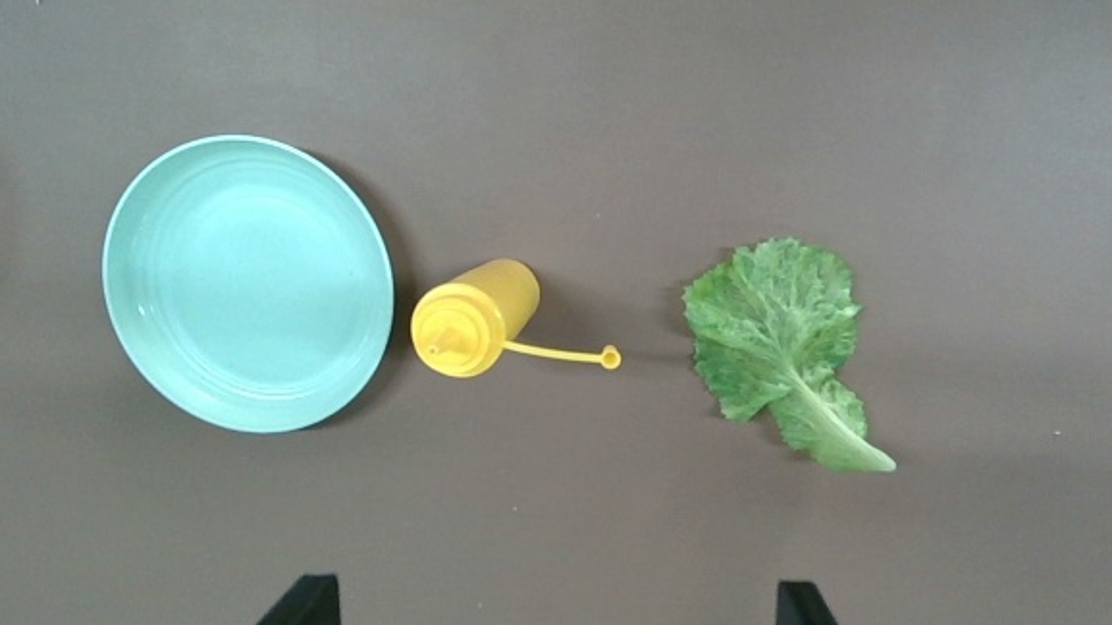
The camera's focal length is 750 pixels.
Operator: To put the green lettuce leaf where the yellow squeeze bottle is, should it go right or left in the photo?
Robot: left
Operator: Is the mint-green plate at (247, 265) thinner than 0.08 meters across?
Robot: no
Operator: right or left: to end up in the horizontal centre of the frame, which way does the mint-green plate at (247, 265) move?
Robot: right
